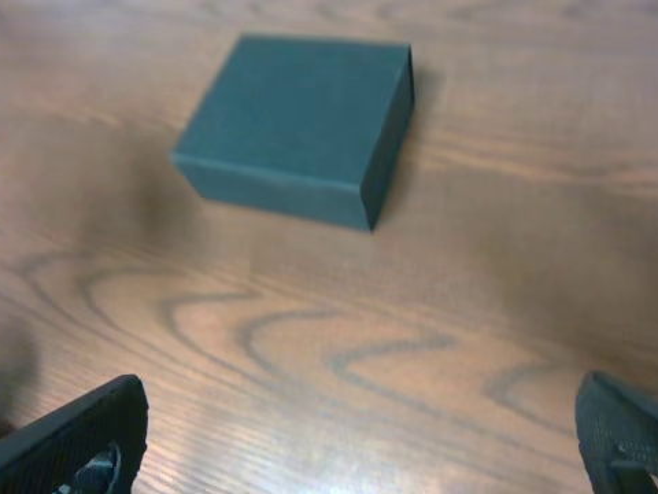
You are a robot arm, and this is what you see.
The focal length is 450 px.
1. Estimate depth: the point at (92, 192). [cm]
56.8cm.
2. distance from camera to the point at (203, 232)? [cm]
50.2cm.
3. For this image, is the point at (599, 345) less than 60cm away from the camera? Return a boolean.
True
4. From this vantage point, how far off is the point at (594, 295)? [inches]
14.7in.
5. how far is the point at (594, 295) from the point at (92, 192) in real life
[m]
0.570m.
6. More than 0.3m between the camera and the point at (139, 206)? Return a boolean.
True
